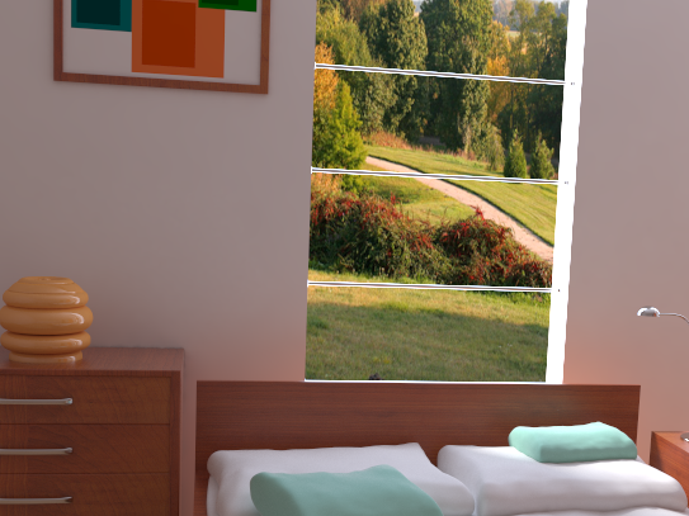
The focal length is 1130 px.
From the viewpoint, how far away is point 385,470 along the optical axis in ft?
9.59

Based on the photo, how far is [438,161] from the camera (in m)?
5.85

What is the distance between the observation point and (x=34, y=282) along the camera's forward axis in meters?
3.33

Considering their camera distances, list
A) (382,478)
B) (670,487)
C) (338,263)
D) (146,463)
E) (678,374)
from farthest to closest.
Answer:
(338,263)
(678,374)
(146,463)
(670,487)
(382,478)

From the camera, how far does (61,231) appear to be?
3.61 metres

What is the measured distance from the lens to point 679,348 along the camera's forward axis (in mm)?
3878

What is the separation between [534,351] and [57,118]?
316cm

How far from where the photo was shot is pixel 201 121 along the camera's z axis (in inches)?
143

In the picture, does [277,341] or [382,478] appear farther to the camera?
[277,341]

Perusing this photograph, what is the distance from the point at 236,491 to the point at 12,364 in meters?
0.82

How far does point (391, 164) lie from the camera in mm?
5819

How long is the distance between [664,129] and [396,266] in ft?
7.43

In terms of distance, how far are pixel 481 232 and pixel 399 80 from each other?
34.9 inches

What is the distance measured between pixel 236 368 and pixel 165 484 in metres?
0.53

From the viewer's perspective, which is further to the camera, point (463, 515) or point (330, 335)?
point (330, 335)

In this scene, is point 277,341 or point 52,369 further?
point 277,341

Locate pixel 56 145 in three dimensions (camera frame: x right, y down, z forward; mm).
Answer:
(-878, -341, 3585)

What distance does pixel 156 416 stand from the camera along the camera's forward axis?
3279 millimetres

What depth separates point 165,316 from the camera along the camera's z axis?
3.66 meters

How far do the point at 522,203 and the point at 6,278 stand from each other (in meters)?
3.04

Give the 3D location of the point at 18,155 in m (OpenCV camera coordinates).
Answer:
(-0.99, -0.31, 3.58)

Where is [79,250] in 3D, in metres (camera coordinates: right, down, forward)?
(-0.82, -0.02, 3.62)

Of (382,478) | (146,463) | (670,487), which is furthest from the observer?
(146,463)
